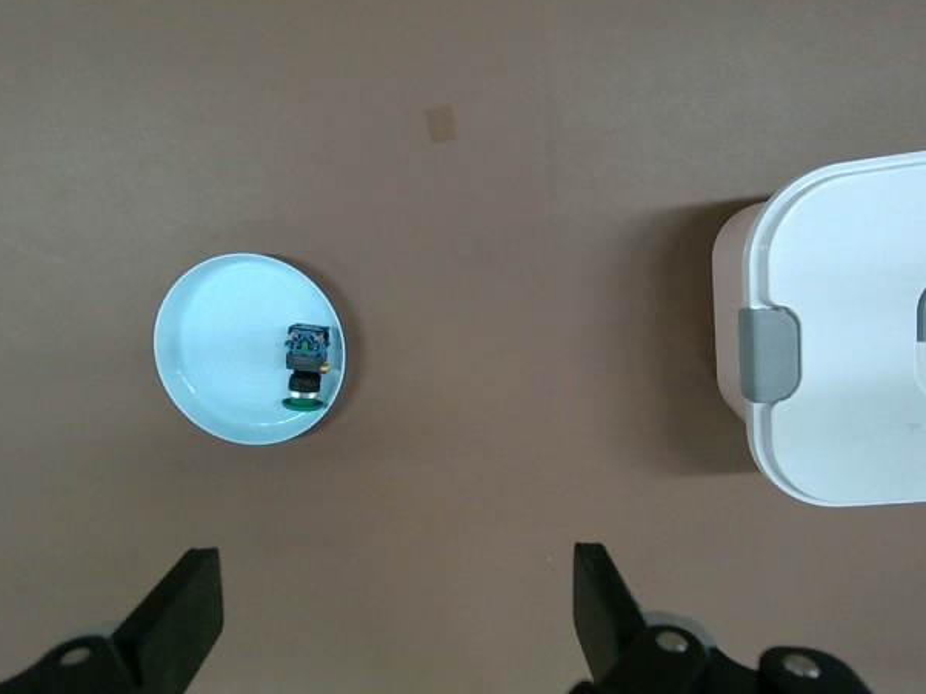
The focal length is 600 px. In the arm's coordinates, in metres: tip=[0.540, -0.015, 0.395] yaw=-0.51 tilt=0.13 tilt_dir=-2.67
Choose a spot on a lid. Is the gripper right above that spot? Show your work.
Lid: at (836, 251)
Spot straight below the gripper: (458, 313)
Offset right in the image ≈ 0.249 m
Offset up in the image ≈ 0.065 m
Image right, in the arm's axes = (cos(yaw), sin(yaw)) = (cos(-0.51), sin(-0.51)) = (0.873, -0.488)
Image up, in the arm's axes = (-sin(yaw), cos(yaw)) = (0.488, 0.873)
Move = offset right * image right + offset up * image up = 0.249 * (0.873, -0.488) + 0.065 * (0.488, 0.873) = (0.249, -0.065) m
Goal = tip + move = (0.540, -0.015) + (0.249, -0.065) = (0.789, -0.080) m
Length of the move = sqrt(0.249^2 + (-0.065)^2) = 0.257 m
Lined up (within 0.02 m)? 0.257 >= 0.02, so no
